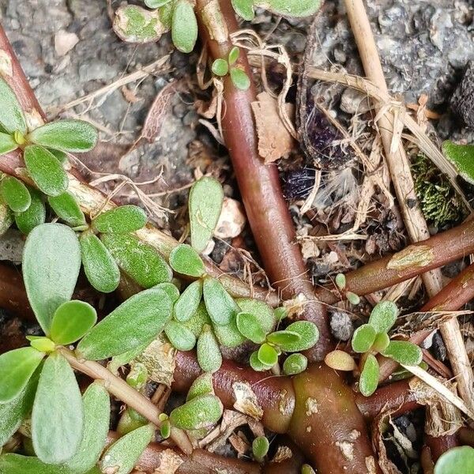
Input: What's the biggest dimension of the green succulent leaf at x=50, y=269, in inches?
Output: Roughly 0.8in.
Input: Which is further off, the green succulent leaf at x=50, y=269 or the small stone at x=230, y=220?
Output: The small stone is further.
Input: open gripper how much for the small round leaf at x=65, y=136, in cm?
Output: Approximately 0.6cm.
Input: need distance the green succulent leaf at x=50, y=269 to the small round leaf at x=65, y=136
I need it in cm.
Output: 2.6cm
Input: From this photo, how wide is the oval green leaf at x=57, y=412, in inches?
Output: It measures about 0.3in.
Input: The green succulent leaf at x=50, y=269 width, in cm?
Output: 1.0cm
